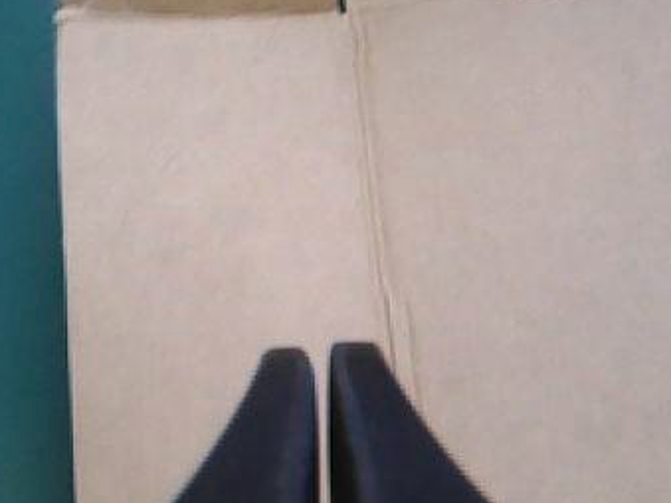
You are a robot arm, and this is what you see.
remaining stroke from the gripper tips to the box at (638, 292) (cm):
19.8
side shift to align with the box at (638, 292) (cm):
11.2 to the right
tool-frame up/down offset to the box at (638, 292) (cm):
9.0 down
